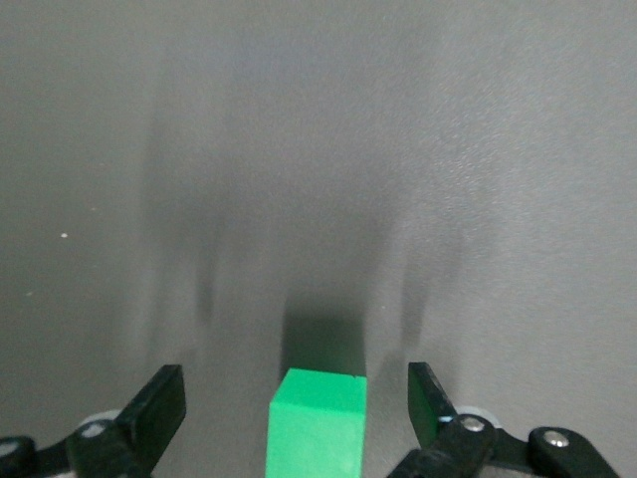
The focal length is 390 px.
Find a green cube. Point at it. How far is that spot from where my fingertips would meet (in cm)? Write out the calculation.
Where the fingertips would meet: at (297, 389), depth ≈ 16.4 cm
Green cube: at (317, 407), depth ≈ 13.9 cm
Ahead = object depth - fingertip depth = 13.9 - 16.4 = -2.5 cm
Right of the fingertips ≈ 0.9 cm
Down from the fingertips ≈ -0.3 cm
Distance = √(ahead² + right² + down²) = √((-2.5)² + 0.9² + (-0.3)²) = 2.7 cm
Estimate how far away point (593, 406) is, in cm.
15.7
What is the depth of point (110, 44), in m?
0.17
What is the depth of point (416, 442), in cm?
16.8
